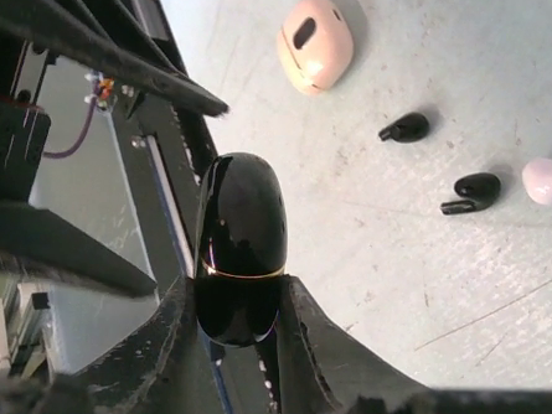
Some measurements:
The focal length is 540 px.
Not the pixel distance, the real one: how far is the spot at pixel (20, 57) from the spot at pixel (261, 169)? 121 mm
is the spot at pixel (261, 169) more distant from the lens than the spot at pixel (355, 68)
(Y/N) N
Is the spot at pixel (525, 317) more distant from the camera than 300 mm? (Y/N) N
